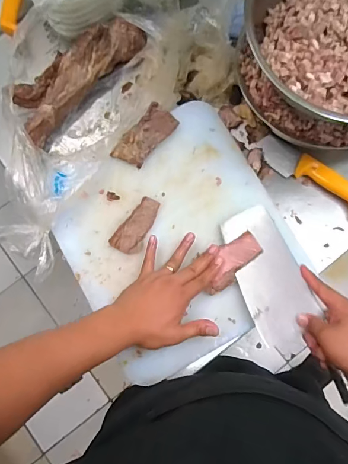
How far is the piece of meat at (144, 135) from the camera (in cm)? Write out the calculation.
Edges: (168, 111), (123, 161)
Real size ≈ 11.4 cm
Apparent size = √((168 - 123)² + (161 - 111)²) = 67 px
Focal length ≈ 380 px
Depth = focal length · real size / apparent size = 380 · 11.4 / 67 = 64.7 cm
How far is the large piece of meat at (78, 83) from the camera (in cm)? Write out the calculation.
Edges: (131, 23), (25, 130)
Real size ≈ 26.6 cm
Apparent size = √((131 - 25)² + (130 - 23)²) = 151 px
Depth = focal length · real size / apparent size = 380 · 26.6 / 151 = 66.9 cm
